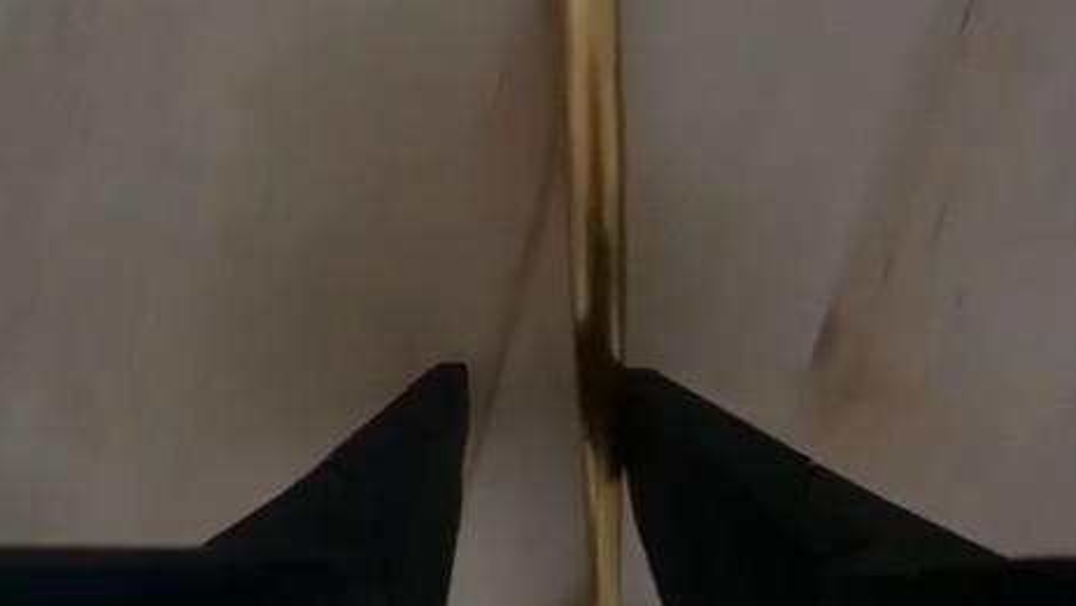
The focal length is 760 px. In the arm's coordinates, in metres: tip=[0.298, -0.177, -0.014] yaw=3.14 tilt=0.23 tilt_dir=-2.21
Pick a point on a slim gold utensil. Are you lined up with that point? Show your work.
Slim gold utensil: pixel (595, 124)
Where the gripper would land: (552, 406)
Error right in the image ≈ 0.004 m
Error up in the image ≈ 0.040 m
Image right, in the arm's axes = (cos(yaw), sin(yaw)) = (cos(3.14), sin(3.14)) = (-1.000, 0.002)
Image up, in the arm's axes = (-sin(yaw), cos(yaw)) = (-0.002, -1.000)
Move = error right * image right + error up * image up = 0.004 * (-1.000, 0.002) + 0.040 * (-0.002, -1.000) = (-0.004, -0.040) m
New position = tip + move = (0.298, -0.177) + (-0.004, -0.040) = (0.294, -0.217) m
Length of the move = sqrt((-0.004)^2 + (-0.040)^2) = 0.040 m
Lined up (within 0.02 m)? 0.040 >= 0.02, so no
